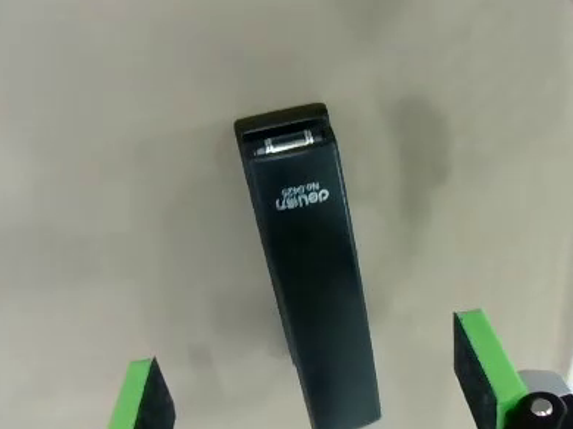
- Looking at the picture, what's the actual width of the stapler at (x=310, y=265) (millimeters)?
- Just about 28 millimeters.
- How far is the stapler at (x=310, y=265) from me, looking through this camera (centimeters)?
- The camera is 16 centimeters from the stapler at (x=310, y=265).
